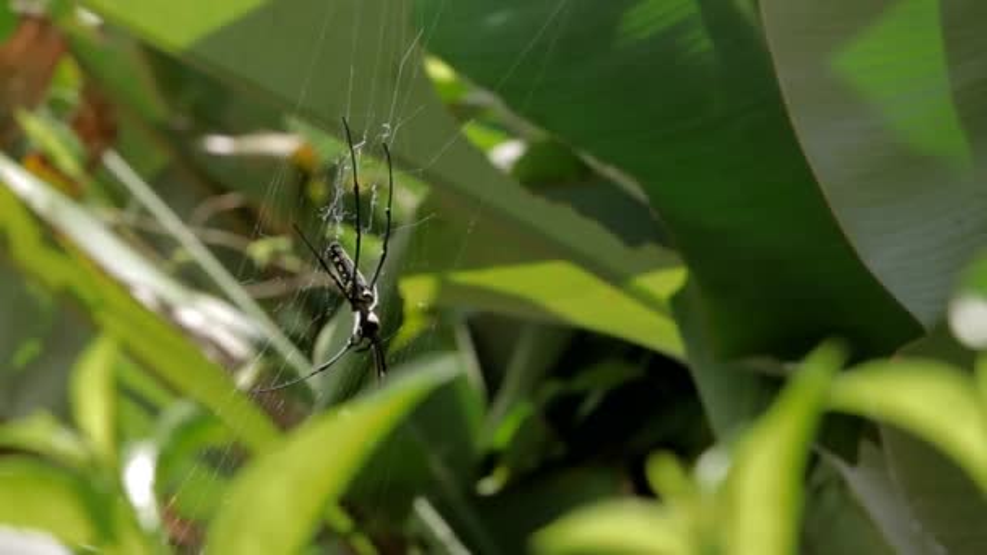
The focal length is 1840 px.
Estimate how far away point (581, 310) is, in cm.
78.9
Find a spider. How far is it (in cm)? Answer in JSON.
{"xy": [353, 278], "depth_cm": 82.6}
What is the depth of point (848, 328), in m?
0.742
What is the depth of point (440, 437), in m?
0.914
